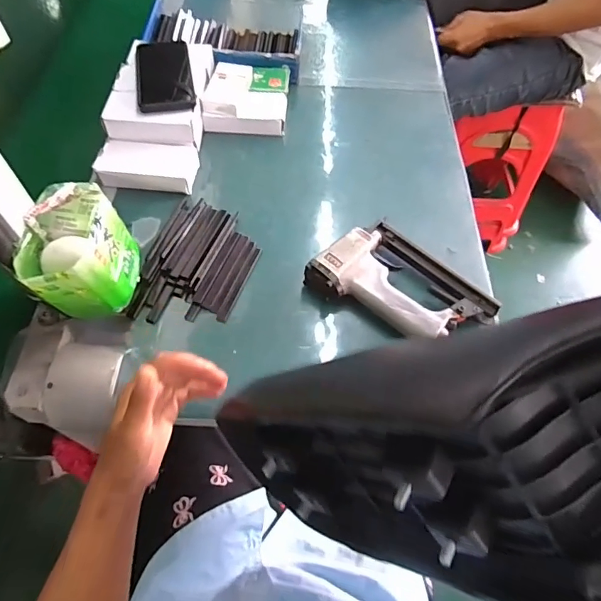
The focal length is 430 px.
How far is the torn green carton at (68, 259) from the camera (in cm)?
43.9
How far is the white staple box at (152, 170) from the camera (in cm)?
59.7
